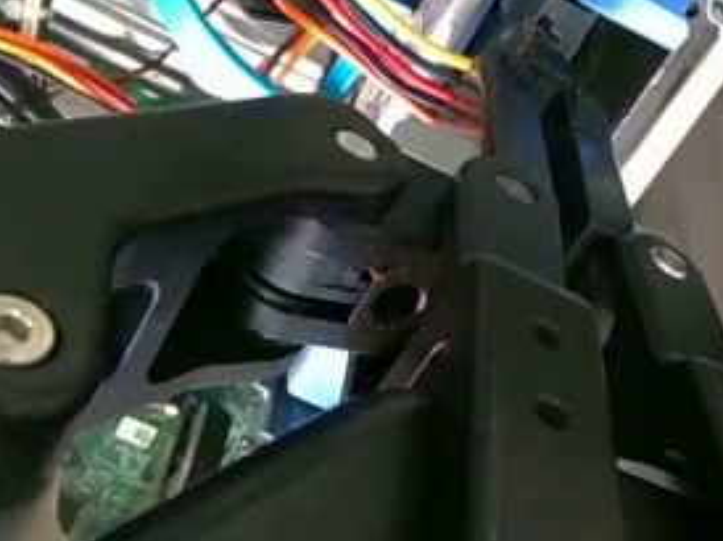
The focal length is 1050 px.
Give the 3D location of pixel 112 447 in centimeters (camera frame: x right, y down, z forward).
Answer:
(-9.3, 6.6, 40.8)

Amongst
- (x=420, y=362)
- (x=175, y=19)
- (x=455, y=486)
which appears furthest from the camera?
(x=175, y=19)

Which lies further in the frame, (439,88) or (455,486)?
(439,88)

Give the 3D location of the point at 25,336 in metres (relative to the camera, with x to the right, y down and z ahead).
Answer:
(-0.023, 0.004, 0.074)

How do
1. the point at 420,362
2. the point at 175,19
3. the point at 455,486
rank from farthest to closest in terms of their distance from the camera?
the point at 175,19 > the point at 420,362 > the point at 455,486

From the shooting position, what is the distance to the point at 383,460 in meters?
0.082

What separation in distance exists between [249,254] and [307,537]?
0.042 m

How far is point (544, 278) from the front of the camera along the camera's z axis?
107 mm

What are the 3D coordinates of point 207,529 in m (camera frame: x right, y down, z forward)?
(-0.010, 0.017, 0.071)

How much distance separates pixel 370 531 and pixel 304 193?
38 mm

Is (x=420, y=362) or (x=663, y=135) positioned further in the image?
(x=663, y=135)

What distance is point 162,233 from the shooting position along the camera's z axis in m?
0.091

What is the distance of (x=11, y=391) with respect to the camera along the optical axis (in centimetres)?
7.0

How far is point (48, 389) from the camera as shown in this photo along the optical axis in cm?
7.1

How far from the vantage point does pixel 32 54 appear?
236mm

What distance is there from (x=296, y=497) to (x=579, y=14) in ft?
0.347

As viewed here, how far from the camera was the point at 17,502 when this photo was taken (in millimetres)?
75

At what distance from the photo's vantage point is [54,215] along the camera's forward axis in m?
0.084

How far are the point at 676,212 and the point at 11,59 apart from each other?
18.3 centimetres

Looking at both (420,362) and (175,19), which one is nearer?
(420,362)

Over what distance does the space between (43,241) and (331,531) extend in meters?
0.031

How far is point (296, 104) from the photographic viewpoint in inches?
4.45

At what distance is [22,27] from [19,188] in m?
0.194
